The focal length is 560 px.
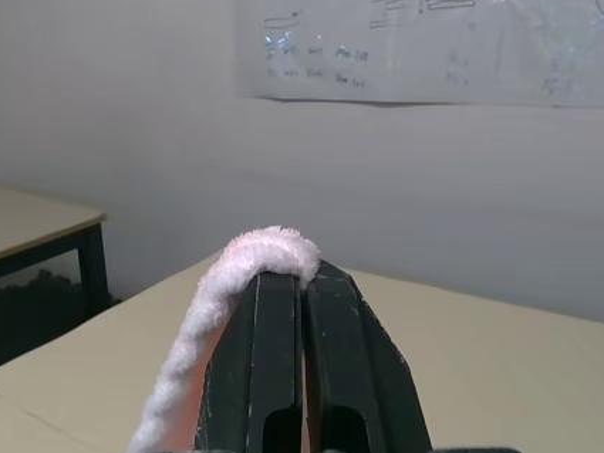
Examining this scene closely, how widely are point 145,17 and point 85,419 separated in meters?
1.117

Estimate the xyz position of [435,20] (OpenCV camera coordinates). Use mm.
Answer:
(258, -401, 1114)

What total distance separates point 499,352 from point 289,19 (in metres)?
0.831

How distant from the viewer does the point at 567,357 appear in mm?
780

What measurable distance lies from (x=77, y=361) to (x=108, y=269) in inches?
43.33

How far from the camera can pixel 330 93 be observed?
4.108 ft

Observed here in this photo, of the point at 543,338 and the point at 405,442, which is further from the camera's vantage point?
the point at 543,338

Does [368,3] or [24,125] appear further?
[24,125]

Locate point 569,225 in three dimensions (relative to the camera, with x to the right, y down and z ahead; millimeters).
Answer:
(500, -3, 1117)

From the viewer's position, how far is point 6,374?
69.5 centimetres

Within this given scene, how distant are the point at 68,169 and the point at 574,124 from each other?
1.404 metres

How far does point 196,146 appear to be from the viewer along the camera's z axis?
57.62 inches

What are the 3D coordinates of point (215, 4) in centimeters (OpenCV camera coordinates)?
(-20.8, -53.1, 131.3)

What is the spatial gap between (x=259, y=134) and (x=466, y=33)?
0.516m

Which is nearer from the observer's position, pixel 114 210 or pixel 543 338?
pixel 543 338

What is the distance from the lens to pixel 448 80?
1.135 metres

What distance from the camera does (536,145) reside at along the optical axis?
110.2 cm

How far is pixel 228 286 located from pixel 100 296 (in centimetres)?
152.6

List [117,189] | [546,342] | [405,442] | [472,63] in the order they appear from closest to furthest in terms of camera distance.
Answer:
1. [405,442]
2. [546,342]
3. [472,63]
4. [117,189]

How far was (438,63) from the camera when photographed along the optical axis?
3.720 feet

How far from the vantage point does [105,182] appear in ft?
5.448

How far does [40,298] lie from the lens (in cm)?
201.8

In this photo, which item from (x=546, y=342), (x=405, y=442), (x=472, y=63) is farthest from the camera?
(x=472, y=63)
